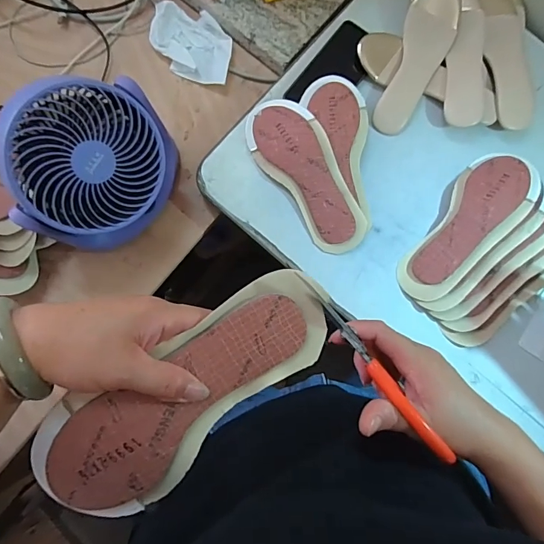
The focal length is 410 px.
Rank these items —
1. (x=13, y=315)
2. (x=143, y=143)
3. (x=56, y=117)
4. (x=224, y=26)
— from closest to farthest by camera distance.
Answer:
(x=13, y=315) → (x=56, y=117) → (x=143, y=143) → (x=224, y=26)

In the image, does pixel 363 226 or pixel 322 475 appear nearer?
pixel 322 475

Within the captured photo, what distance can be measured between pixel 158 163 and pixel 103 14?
35.5 cm

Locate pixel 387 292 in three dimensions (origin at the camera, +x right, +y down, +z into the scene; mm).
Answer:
(164, 27, 581)

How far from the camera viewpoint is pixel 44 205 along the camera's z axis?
45.0 cm

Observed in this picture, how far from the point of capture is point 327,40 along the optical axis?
0.589 m

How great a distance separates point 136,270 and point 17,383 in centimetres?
39.5

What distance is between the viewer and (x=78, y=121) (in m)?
0.439

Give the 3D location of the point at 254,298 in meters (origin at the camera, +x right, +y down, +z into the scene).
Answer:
(-0.013, 0.018, 0.299)

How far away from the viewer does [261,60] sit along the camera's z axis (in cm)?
65.4

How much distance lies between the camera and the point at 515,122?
0.578 m

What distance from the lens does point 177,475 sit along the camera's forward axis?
299mm

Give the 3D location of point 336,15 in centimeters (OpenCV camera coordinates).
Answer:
(10.2, -40.4, 62.2)

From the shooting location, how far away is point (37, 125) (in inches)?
16.41

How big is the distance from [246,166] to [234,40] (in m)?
0.235

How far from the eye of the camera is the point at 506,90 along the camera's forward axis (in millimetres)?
573

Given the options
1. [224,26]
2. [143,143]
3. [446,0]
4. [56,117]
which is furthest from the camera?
[224,26]

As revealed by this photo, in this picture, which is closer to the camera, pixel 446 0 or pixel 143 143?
pixel 143 143

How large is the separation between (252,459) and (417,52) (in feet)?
1.883

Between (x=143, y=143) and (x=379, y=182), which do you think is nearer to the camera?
(x=143, y=143)

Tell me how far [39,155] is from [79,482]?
12.78 inches

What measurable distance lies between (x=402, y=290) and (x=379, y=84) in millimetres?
303

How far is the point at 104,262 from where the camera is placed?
627 mm
